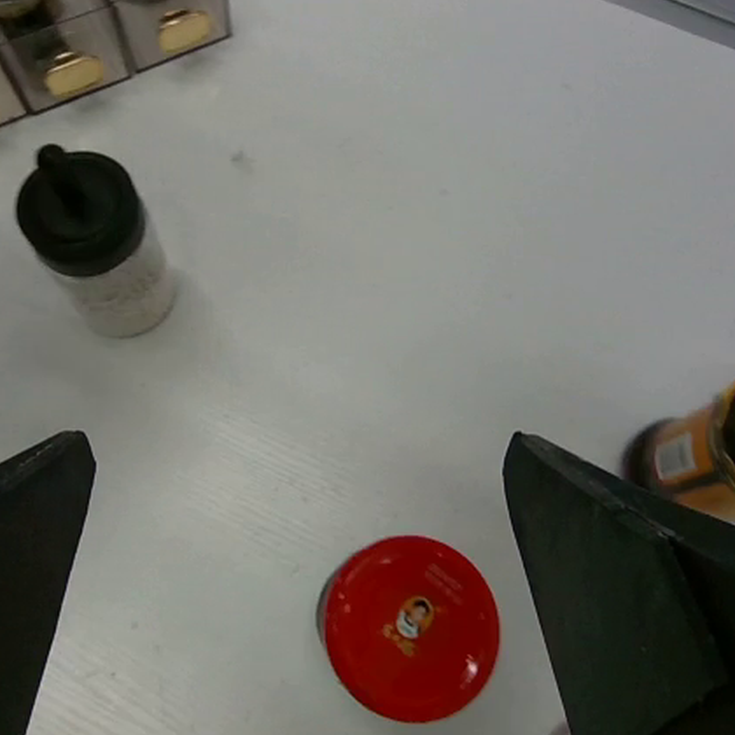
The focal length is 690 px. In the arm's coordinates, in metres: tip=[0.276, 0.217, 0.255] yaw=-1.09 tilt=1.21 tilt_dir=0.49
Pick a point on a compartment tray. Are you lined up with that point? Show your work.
Compartment tray: at (21, 90)
Where the gripper would land, going straight down: (305, 545)
Offset right in the picture ≈ -0.192 m
Offset up in the picture ≈ 0.296 m
Picture right, in the arm's axes = (cos(yaw), sin(yaw)) = (cos(-1.09), sin(-1.09)) = (0.462, -0.887)
Picture up, in the arm's axes = (-sin(yaw), cos(yaw)) = (0.887, 0.462)
Move = offset right · picture right + offset up · picture up = -0.192 · (0.462, -0.887) + 0.296 · (0.887, 0.462) = (0.174, 0.307) m
New position = tip + move = (0.276, 0.217) + (0.174, 0.307) = (0.450, 0.524) m
Length of the move = √(0.174² + 0.307²) = 0.353 m
Lined up (within 0.02 m)? 0.353 ≥ 0.02, so no
